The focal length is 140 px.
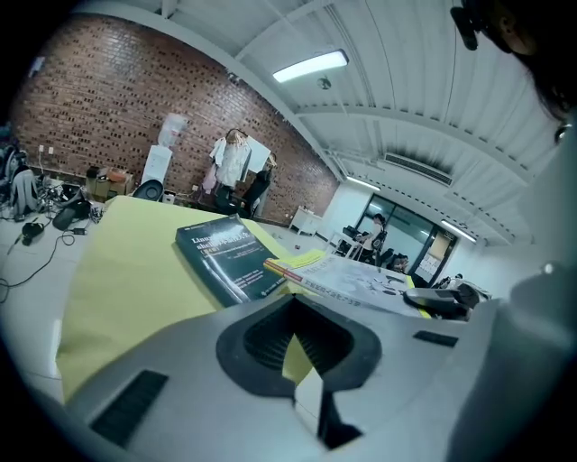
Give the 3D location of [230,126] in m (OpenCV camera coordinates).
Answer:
(-1.064, -1.886, 1.997)

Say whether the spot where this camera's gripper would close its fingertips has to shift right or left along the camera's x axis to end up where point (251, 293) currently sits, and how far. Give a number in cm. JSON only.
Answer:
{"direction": "left", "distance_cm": 7.7}

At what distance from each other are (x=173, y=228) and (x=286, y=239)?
300.3cm

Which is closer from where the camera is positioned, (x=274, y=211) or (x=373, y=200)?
(x=274, y=211)

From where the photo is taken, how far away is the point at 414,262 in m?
3.721

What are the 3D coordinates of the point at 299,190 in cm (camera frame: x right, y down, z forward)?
(32.5, -125.5, 413.7)

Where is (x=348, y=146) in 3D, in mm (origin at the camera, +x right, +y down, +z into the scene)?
(1626, -2327, 3232)

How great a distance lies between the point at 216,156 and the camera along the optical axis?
174.0cm

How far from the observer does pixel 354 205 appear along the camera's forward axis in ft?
15.852

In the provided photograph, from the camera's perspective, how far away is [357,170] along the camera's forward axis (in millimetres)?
4332

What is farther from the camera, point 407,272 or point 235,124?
point 407,272

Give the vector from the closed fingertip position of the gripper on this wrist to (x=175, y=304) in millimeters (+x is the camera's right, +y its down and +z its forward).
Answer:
(-185, 61, 50)

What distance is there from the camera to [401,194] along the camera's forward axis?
3.827m

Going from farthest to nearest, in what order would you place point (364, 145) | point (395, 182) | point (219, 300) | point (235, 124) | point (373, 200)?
point (373, 200) → point (395, 182) → point (364, 145) → point (235, 124) → point (219, 300)

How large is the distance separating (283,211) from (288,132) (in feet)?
7.101

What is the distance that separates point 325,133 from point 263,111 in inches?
70.69

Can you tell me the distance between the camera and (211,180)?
1.859 metres

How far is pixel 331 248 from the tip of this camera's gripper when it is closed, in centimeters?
432.9

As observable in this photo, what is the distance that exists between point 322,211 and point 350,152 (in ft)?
9.189

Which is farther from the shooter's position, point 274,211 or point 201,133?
point 274,211

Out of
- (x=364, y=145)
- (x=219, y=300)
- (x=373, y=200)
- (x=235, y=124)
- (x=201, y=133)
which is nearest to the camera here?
(x=219, y=300)

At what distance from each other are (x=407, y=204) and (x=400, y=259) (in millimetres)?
1958

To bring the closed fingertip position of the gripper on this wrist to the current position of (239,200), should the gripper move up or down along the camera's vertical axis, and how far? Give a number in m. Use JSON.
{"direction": "up", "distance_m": 0.478}

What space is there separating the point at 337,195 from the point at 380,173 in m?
1.841

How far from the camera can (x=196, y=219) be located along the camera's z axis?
428 mm

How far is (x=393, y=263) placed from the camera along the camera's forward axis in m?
3.890

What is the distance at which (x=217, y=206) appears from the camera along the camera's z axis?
190.8 centimetres
